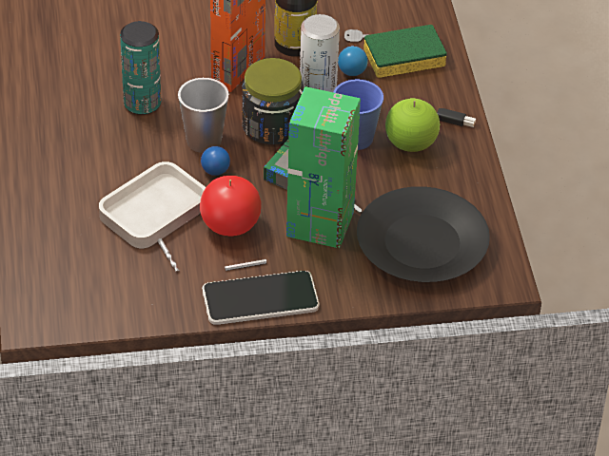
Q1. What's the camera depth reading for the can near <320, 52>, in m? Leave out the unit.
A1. 2.89

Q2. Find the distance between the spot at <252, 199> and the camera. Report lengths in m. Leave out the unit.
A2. 2.75

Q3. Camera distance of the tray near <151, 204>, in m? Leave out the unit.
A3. 2.82

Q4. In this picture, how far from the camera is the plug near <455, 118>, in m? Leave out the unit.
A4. 2.94

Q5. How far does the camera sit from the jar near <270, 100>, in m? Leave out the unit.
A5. 2.85

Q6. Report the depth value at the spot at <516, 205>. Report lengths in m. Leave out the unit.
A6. 4.10

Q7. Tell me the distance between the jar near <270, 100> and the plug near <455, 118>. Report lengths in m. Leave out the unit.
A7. 0.27

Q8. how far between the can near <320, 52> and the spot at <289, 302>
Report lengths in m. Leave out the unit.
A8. 0.39

